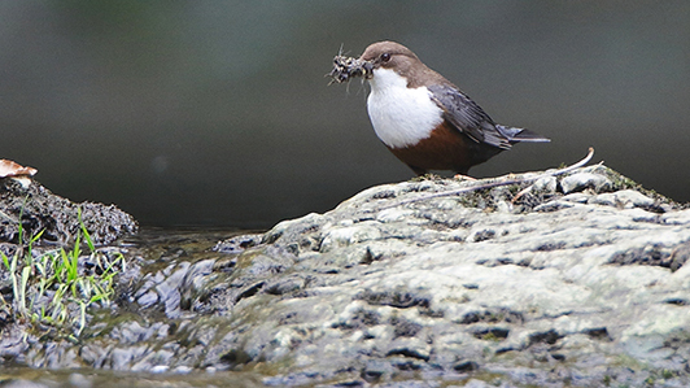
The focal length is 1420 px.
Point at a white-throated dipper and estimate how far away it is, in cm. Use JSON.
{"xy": [426, 112], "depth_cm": 117.8}
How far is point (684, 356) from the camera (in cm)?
76.3
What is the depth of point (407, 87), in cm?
121.3
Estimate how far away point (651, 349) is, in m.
0.769
